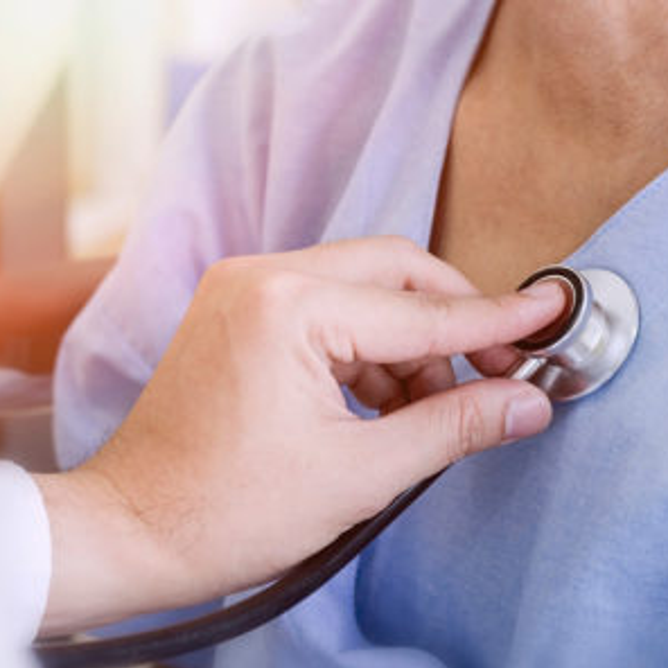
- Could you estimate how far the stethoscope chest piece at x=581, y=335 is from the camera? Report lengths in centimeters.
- 54.0 centimeters
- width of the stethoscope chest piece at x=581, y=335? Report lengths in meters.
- 0.043 meters
